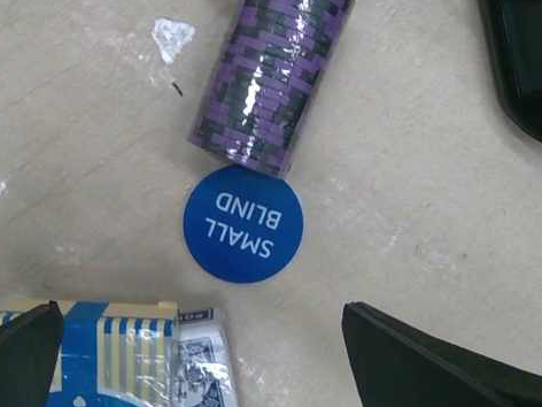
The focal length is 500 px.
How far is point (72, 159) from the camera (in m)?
0.208
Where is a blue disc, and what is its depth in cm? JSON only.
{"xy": [242, 209], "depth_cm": 20.4}
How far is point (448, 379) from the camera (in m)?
0.084
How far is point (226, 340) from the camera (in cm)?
19.7
